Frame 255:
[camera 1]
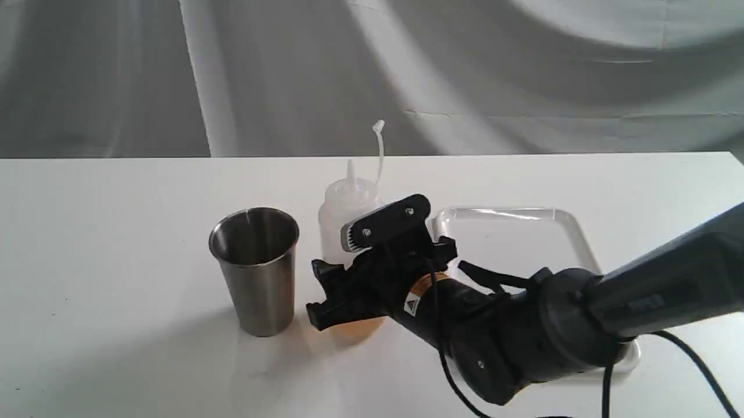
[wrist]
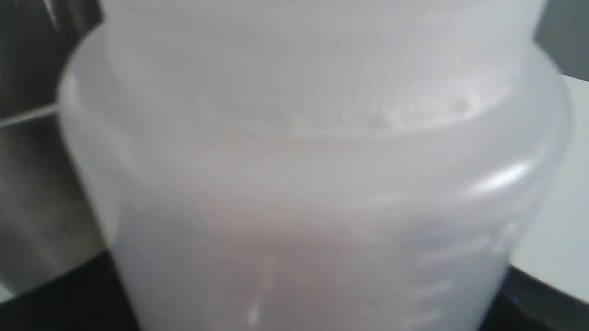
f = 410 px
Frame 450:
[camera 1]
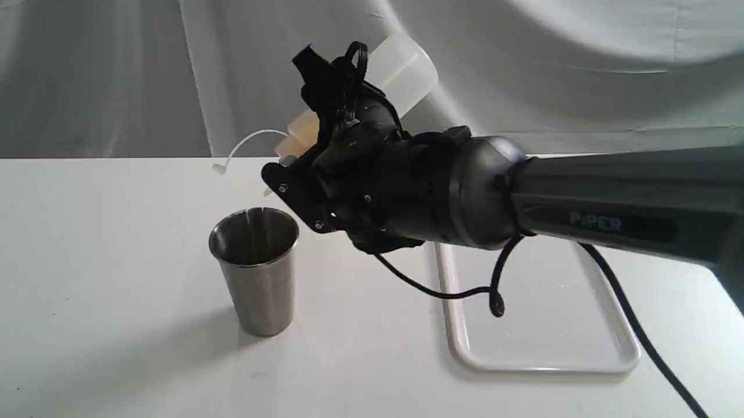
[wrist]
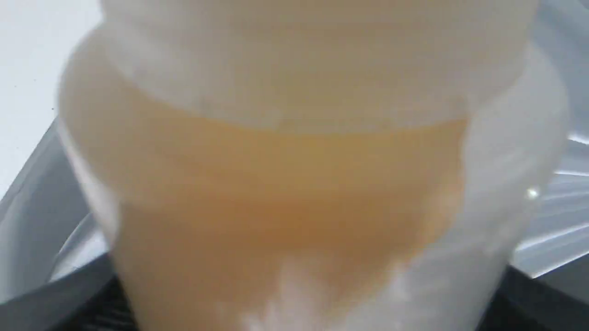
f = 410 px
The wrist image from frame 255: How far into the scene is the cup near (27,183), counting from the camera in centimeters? 9.7 centimetres or so.
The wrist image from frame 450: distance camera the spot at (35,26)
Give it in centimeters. Roughly 29.0 centimetres from the viewpoint.
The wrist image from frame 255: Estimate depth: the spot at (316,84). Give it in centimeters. The camera is 26.8 centimetres from the spot at (316,84).
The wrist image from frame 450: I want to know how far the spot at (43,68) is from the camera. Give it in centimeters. It's about 32.7 centimetres away.
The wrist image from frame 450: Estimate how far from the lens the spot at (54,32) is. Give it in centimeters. Estimated at 30.9 centimetres.
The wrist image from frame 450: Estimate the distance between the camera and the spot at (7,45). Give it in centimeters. 28.1 centimetres.
